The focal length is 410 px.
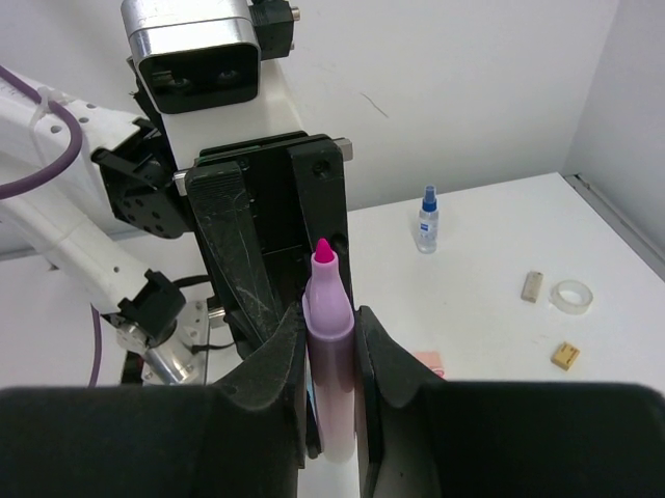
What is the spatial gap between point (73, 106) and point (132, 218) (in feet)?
0.326

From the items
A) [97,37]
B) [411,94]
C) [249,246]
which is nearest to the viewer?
[249,246]

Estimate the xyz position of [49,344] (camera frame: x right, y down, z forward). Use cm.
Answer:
(-46.0, 14.9, 64.5)

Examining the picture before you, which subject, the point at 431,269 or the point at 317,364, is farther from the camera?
the point at 431,269

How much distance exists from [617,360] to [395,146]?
530 millimetres

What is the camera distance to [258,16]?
145 mm

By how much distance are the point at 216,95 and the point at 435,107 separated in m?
0.701

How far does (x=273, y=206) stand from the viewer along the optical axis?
0.603 ft

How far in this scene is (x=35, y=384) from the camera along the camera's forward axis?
59.6cm

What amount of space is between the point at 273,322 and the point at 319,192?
57 millimetres

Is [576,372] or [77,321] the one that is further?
[77,321]

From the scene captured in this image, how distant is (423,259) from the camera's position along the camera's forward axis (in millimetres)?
693

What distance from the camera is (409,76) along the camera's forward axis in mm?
734

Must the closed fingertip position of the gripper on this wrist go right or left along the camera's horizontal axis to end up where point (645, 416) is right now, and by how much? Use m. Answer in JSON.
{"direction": "right", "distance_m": 0.027}

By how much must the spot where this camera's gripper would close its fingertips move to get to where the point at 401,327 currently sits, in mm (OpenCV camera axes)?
(96, 88, 455)

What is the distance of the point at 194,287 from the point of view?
0.700m

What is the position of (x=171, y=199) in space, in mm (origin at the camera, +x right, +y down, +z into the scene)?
(-109, -34, 267)

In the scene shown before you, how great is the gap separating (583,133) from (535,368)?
22.45 inches

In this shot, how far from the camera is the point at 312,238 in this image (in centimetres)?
17.7

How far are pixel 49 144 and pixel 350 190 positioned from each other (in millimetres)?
647

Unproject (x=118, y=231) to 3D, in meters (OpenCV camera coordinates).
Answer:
(-0.460, -0.042, 0.853)

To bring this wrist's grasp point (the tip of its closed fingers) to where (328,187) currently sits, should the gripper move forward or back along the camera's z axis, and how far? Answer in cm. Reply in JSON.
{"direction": "forward", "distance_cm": 2.5}

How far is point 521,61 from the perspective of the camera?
746 millimetres

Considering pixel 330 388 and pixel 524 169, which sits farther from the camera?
pixel 524 169

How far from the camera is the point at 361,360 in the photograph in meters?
0.094

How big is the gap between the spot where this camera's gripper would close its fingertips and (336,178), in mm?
60

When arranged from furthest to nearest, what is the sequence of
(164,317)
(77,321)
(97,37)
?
(77,321) → (97,37) → (164,317)
